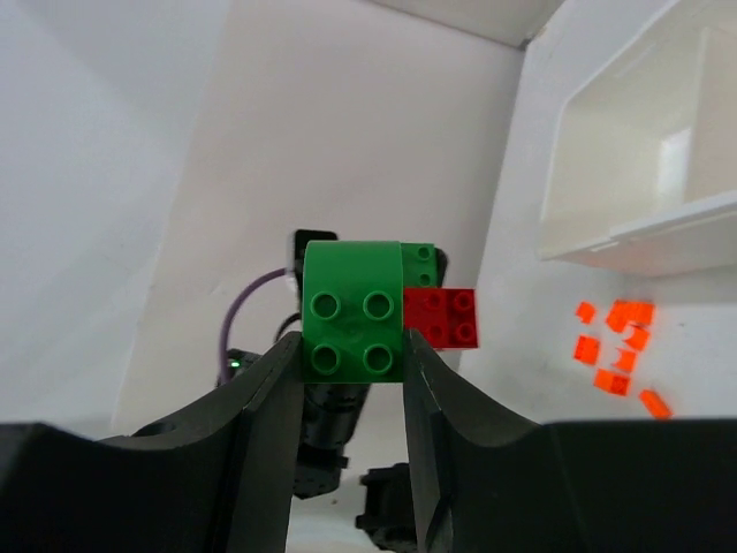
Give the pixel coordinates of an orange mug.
no orange mug in this image
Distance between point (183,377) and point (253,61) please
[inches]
22.7
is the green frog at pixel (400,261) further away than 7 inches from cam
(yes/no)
can't see any green frog
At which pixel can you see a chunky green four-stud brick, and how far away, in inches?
(351,309), 5.5 inches
